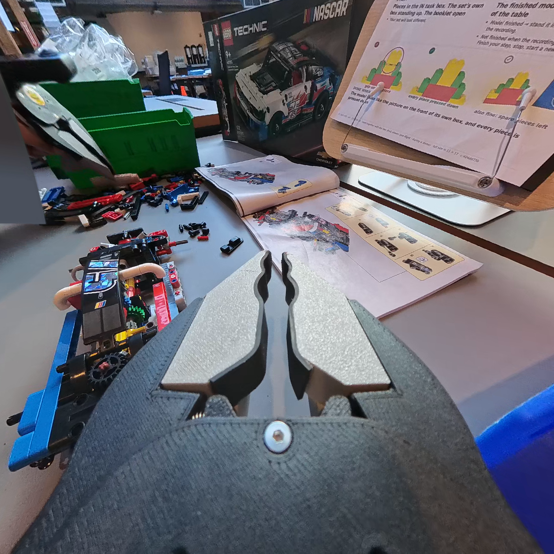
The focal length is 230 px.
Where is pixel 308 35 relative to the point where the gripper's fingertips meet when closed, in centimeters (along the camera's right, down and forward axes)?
(5.7, -42.2, 26.7)

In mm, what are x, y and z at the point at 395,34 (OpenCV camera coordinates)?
(162, -332, 318)

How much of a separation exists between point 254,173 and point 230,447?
1.623ft

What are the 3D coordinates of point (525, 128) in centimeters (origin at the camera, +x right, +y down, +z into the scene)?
(24.9, -14.9, 23.3)

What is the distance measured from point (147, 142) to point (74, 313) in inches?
17.74

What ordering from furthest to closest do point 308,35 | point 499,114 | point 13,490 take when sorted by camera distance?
point 308,35, point 499,114, point 13,490

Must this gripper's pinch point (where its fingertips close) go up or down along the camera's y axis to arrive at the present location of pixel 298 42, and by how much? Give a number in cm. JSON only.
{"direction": "up", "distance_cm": 42.9}

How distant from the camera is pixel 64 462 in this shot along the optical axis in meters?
0.14

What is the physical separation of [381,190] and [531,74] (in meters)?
0.20

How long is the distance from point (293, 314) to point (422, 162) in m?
0.32

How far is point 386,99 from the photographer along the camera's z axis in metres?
0.33

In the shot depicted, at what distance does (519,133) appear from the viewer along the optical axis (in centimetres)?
23.6

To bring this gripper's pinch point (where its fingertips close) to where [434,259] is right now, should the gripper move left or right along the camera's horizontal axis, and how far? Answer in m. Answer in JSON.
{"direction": "right", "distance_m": 0.180}

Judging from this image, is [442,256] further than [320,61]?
No

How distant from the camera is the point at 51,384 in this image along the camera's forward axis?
0.450 feet

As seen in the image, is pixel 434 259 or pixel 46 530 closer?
pixel 46 530

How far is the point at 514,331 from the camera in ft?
0.65

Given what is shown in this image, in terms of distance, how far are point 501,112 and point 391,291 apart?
0.735 ft

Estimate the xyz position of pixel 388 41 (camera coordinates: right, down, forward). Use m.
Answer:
(0.156, -0.327, 0.324)

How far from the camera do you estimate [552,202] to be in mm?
225

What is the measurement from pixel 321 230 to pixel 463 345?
0.20 meters

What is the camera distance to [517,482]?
0.396ft

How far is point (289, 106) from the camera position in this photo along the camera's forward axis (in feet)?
1.72

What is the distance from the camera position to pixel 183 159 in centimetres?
53.3

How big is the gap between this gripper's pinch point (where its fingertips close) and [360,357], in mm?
94

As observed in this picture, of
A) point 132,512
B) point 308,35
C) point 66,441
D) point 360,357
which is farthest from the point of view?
point 308,35

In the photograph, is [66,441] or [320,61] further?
[320,61]
